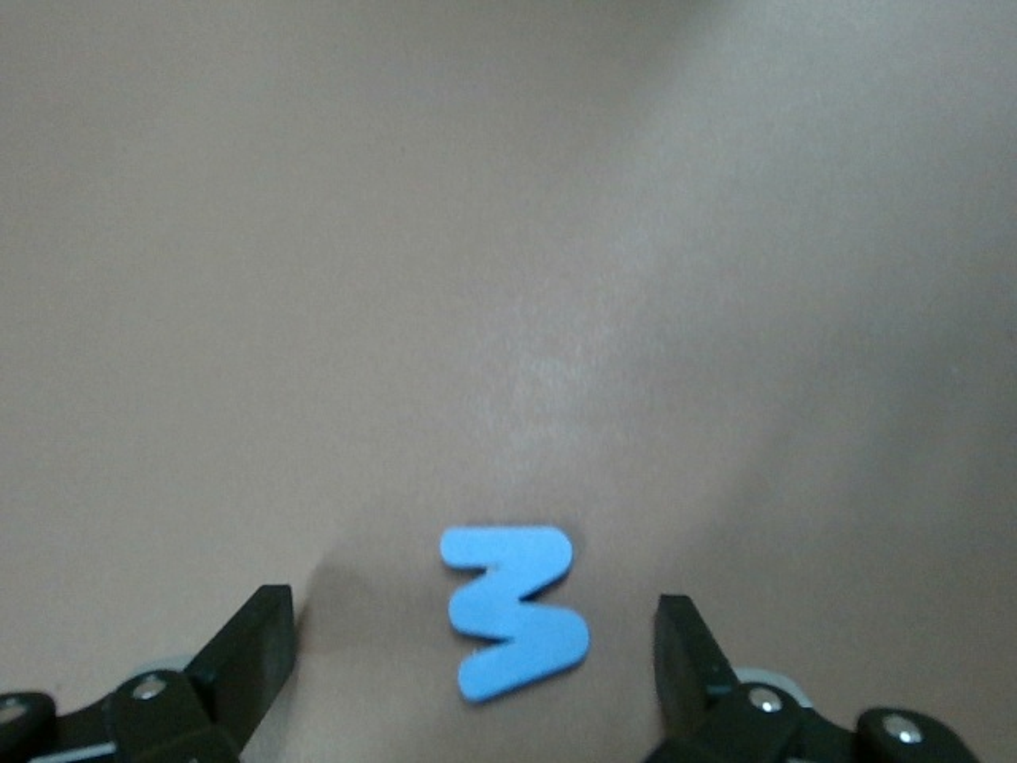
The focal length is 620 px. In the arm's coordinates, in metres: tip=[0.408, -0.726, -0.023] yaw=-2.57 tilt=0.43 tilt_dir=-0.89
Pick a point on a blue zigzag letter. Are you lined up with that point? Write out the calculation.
Blue zigzag letter: at (545, 639)
Spot straight below the gripper: (474, 621)
Gap right in the image: about 0.019 m
Gap up in the image: about -0.004 m
Image right, in the arm's axes = (cos(yaw), sin(yaw)) = (cos(-2.57), sin(-2.57)) = (-0.841, -0.541)
Image up, in the arm's axes = (-sin(yaw), cos(yaw)) = (0.541, -0.841)
Move = gap right * image right + gap up * image up = 0.019 * (-0.841, -0.541) + (-0.004) * (0.541, -0.841) = (-0.018, -0.007) m
New position = tip + move = (0.408, -0.726) + (-0.018, -0.007) = (0.390, -0.733) m
Distance to move = sqrt((-0.018)^2 + (-0.007)^2) = 0.019 m
Lined up (within 0.02 m)? 0.019 < 0.02, so yes
